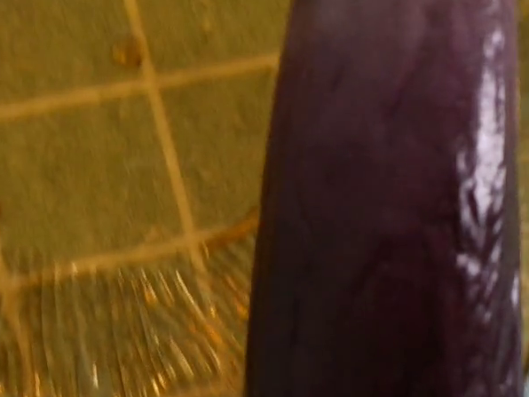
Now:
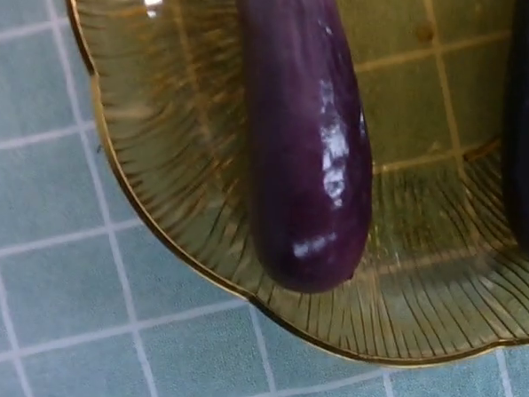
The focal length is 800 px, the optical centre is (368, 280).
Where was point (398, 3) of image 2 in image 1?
[86, 9]
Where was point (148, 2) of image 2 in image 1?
out of view
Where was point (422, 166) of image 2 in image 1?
[133, 261]
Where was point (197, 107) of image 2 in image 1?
out of view
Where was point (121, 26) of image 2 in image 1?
out of view
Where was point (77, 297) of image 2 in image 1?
out of view
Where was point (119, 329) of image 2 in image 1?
out of view
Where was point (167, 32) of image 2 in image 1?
out of view
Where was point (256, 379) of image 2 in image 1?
out of view
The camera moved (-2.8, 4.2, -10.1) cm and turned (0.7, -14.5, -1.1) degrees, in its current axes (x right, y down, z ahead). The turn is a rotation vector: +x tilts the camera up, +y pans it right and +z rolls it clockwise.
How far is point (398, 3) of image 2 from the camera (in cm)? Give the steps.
Match in image 1: (86, 9)
Lens distortion: small
With the camera's turn undone = (86, 9) rotated by (-0.7, 14.5, 1.1) degrees = (305, 31)
Disparity in x = 305 - 398 = -93 px
Pixels from centre = 305 - 368 = -63 px
Depth = (focal length × move right - pixels from centre × move ahead) / disparity = (800 × (-2.8) - (-63) × (-10.1)) / (-93) = (-2240 - 636.3) / (-93) = -2876.3 / (-93) = 30.9 cm
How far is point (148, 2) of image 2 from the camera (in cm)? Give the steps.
Match in image 1: out of view, so can't triangulate
Depth by eye ≈ 28.7 cm
